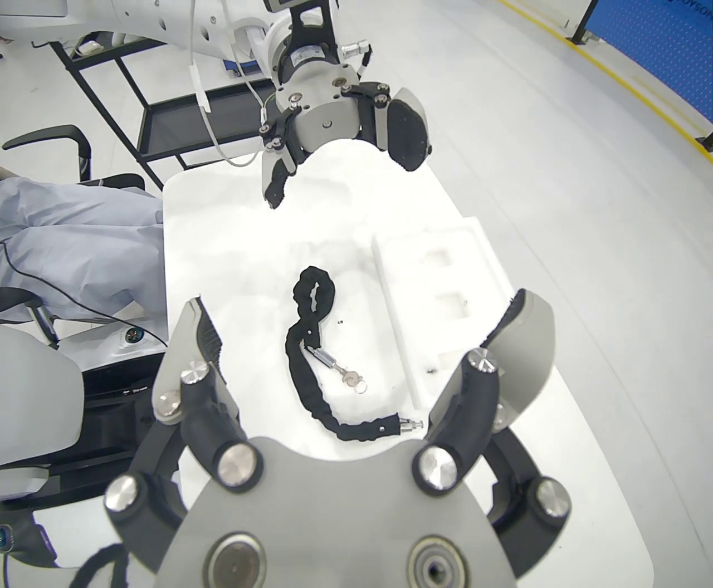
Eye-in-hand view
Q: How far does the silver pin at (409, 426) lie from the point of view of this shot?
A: 15.4 inches
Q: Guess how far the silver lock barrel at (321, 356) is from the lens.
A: 17.0 inches
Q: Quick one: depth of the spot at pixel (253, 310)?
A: 18.5 inches
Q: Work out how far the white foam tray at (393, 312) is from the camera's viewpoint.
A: 17.1 inches
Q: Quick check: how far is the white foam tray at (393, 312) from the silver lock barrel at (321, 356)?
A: 5.4 inches
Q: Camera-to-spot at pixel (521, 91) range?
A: 69.0 inches
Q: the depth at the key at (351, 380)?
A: 16.6 inches
